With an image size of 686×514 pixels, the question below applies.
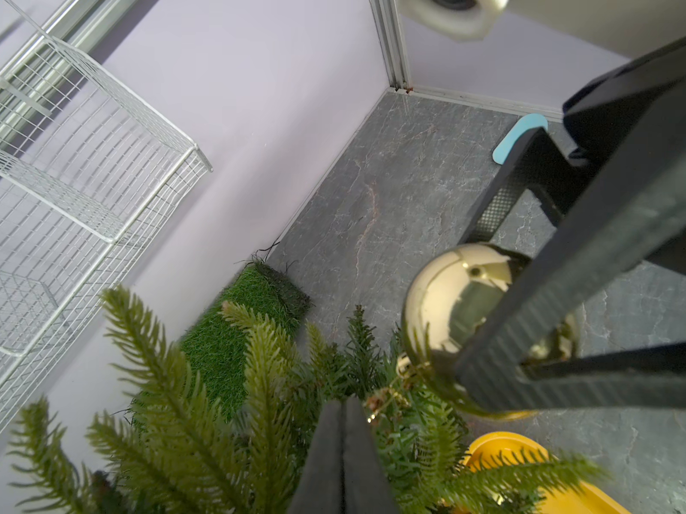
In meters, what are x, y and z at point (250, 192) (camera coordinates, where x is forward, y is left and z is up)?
(0.516, 0.167, 0.109)

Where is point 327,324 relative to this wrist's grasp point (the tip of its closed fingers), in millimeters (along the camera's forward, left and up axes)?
(380, 23, -54)

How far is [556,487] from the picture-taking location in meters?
0.12

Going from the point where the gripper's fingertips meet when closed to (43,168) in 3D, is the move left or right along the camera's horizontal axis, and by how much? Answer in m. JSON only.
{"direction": "left", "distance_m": 0.327}

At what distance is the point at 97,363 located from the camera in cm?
44.2

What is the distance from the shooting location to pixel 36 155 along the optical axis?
0.980 ft

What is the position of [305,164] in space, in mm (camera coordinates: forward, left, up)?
(582, 76, 176)

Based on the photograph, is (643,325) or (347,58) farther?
(347,58)

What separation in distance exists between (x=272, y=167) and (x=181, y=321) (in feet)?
1.02

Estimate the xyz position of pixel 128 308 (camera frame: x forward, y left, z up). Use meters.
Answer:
(0.101, 0.077, -0.017)

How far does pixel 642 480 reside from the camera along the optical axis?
11.50 inches

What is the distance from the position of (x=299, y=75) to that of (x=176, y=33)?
19.8 cm

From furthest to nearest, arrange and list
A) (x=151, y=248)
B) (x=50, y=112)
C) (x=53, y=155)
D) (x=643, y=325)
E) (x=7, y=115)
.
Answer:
1. (x=151, y=248)
2. (x=643, y=325)
3. (x=53, y=155)
4. (x=50, y=112)
5. (x=7, y=115)

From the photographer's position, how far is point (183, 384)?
0.11 meters

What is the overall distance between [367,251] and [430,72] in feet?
1.28

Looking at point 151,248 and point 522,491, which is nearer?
point 522,491

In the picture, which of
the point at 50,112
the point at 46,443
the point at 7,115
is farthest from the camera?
the point at 50,112

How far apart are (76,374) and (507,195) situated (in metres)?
0.59

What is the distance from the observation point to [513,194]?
0.384 ft

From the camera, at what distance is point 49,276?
34.9 centimetres

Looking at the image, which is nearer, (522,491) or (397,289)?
(522,491)

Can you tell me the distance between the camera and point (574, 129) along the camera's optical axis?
0.336ft

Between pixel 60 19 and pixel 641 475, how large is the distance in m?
0.69

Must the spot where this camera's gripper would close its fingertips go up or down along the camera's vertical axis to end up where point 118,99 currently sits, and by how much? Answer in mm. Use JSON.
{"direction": "up", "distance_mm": 208}

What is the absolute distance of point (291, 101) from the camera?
1.647 ft

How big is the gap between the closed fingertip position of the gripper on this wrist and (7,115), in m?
0.39

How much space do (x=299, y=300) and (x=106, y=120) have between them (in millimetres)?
344
